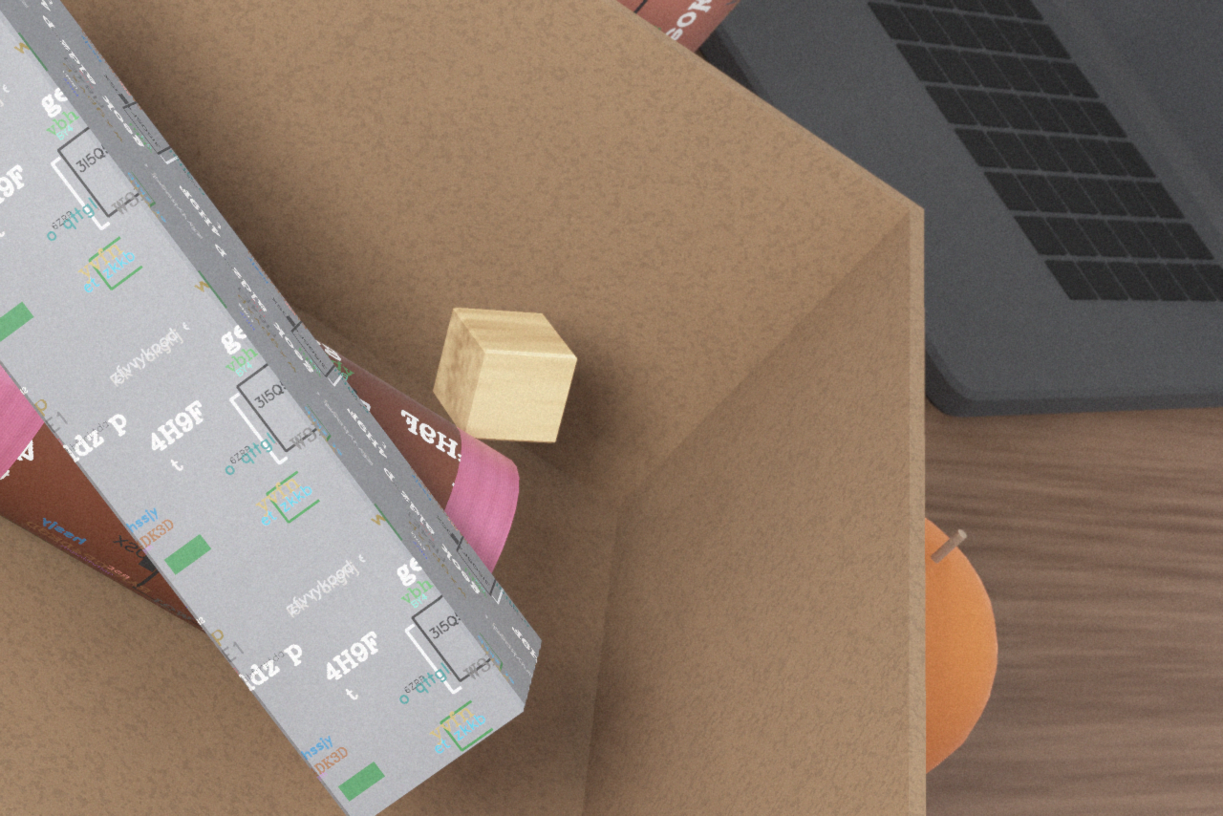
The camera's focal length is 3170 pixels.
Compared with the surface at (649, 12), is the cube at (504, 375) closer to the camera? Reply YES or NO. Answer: YES
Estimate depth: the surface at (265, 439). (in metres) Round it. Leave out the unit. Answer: 0.58
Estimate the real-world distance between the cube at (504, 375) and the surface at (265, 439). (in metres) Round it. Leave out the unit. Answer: 0.12
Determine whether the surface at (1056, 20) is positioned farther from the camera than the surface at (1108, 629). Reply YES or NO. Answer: YES
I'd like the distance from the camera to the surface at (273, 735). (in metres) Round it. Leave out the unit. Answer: 0.68
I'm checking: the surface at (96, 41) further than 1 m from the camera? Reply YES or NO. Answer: NO
